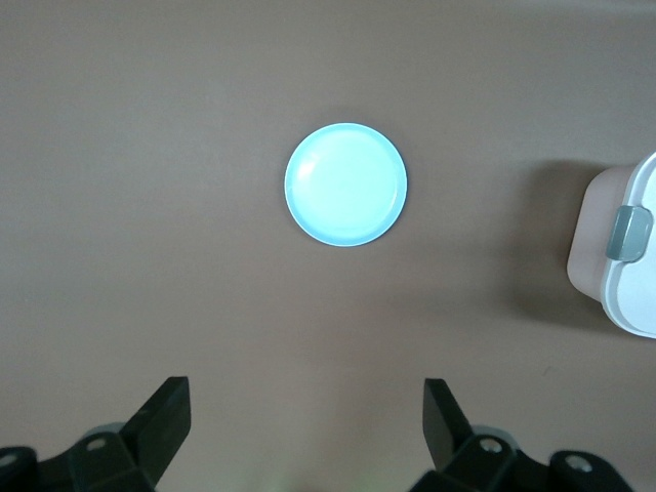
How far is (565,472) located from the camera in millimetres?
94

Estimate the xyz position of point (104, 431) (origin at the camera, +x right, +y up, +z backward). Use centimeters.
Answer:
(-6.3, -5.0, -10.9)

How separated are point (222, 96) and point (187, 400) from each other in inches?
21.68

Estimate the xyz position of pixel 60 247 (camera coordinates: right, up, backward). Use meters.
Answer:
(-0.448, 0.005, -0.652)

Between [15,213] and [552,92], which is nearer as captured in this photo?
[552,92]

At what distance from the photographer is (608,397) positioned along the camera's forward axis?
2.132 ft

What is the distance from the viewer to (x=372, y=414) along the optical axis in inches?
26.46

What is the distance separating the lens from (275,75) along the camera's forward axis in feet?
1.963

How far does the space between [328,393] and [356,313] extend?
0.485ft

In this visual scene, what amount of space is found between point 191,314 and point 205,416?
0.185 m

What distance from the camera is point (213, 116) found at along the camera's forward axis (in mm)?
611

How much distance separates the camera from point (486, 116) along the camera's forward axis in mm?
594

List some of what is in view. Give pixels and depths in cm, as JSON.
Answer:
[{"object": "light blue plate", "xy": [346, 185], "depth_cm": 61.0}, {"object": "box", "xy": [625, 247], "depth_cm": 46.0}]

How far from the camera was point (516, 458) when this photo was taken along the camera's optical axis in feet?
0.331

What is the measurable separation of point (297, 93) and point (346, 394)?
19.31 inches

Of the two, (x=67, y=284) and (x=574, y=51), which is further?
(x=67, y=284)

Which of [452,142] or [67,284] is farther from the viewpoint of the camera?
[67,284]

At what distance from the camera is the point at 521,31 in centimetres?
57.5
